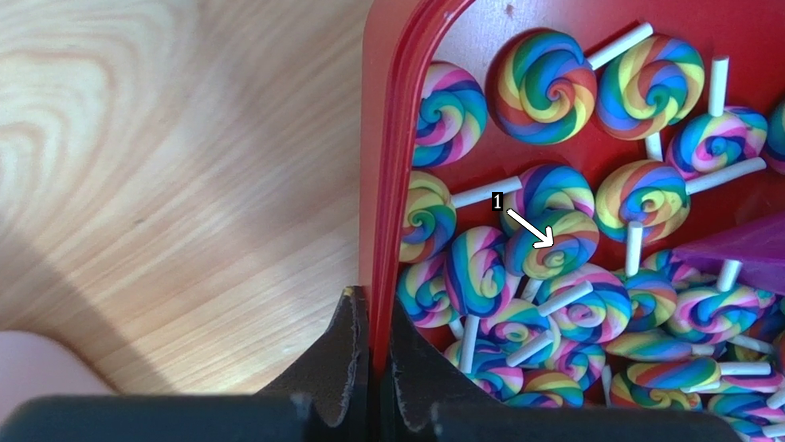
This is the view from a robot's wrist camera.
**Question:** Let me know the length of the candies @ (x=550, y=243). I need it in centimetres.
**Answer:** 2.8 centimeters.

